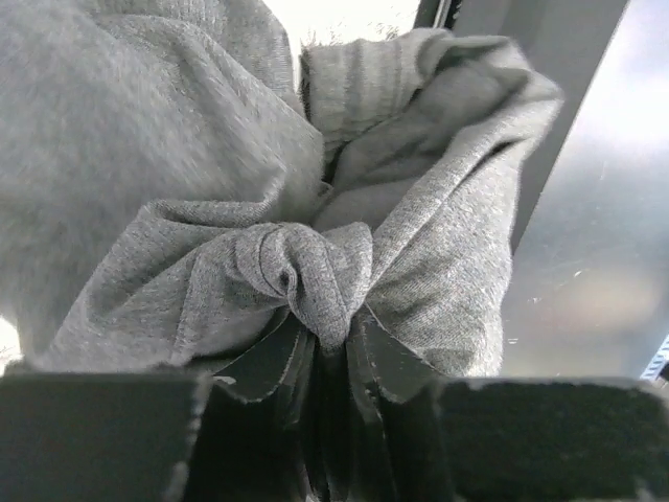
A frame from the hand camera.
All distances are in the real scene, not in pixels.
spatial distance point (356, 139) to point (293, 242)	110 millimetres
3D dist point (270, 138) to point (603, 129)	300 millimetres
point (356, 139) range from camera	204 millimetres
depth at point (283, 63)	169 millimetres
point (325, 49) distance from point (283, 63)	41 millimetres
